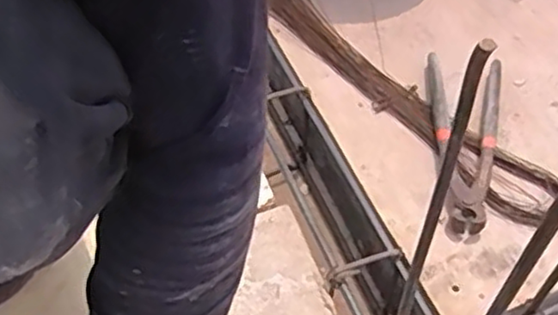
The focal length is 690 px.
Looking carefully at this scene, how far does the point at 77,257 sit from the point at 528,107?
0.475 meters

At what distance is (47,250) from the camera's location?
0.246 metres

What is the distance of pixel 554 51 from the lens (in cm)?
76.2

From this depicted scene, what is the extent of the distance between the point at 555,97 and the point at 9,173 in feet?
2.116

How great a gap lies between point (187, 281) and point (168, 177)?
0.221 ft

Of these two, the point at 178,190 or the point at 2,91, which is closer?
the point at 2,91

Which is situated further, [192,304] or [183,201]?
[192,304]

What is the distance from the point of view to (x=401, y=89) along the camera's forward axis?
0.723 metres

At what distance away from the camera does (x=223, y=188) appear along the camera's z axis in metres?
0.329

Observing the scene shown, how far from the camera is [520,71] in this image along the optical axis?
29.53 inches

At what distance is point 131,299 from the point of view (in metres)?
0.365

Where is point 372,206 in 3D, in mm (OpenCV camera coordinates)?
(86, 45, 636)

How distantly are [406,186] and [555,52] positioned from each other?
0.851 feet

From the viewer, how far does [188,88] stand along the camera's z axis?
27.6 cm

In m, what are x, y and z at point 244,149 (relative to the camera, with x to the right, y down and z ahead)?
(-0.016, -0.004, 0.327)

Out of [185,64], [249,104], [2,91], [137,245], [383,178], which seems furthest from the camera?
[383,178]

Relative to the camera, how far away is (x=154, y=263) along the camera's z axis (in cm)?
35.1

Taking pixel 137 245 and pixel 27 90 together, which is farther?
pixel 137 245

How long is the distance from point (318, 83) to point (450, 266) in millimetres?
246

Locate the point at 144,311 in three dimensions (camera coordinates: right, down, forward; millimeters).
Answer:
(-69, 79, 360)

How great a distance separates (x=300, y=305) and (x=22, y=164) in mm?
406

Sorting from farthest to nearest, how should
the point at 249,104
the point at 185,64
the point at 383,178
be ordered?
the point at 383,178 → the point at 249,104 → the point at 185,64

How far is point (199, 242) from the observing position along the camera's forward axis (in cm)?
34.1
